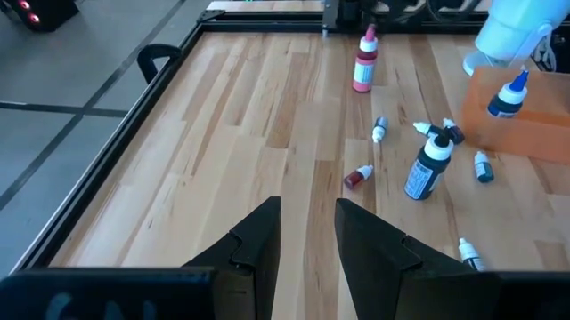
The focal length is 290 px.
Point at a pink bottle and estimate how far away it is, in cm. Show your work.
Position in the image: (367, 54)
Endpoints: (360, 92), (372, 24)
Span in pixels = sqrt((372 - 360)^2 + (92 - 24)^2) = 69 px
Physical span: about 11.3 cm
Distance from the camera = focal length * physical span / span in pixels = 290 * 11.3 / 69 = 47.5 cm
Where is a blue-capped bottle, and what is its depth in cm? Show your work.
Position in the image: (505, 105)
Endpoints: (502, 87), (522, 104)
Span in pixels = sqrt((522 - 502)^2 + (104 - 87)^2) = 26 px
Physical span: about 3.3 cm
Distance from the camera = focal length * physical span / span in pixels = 290 * 3.3 / 26 = 36.8 cm
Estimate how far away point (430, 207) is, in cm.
37.2
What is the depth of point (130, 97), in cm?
190.1
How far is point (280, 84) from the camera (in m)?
0.56
